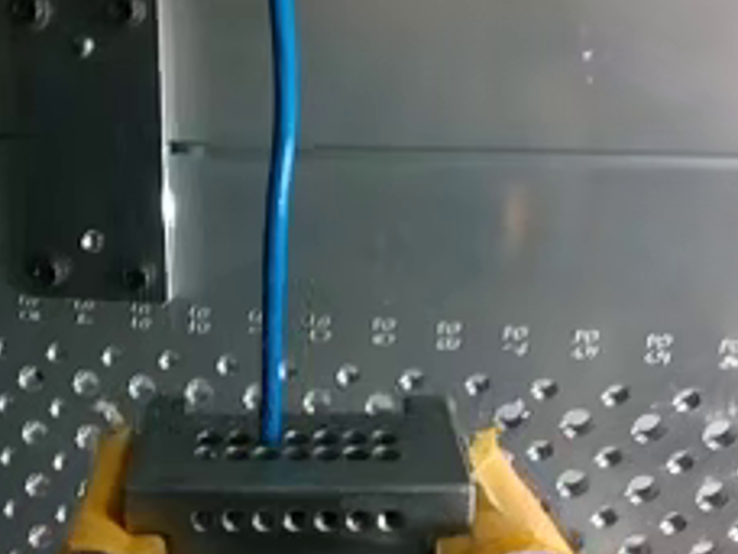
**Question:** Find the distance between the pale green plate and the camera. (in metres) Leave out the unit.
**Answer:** pale green plate not found

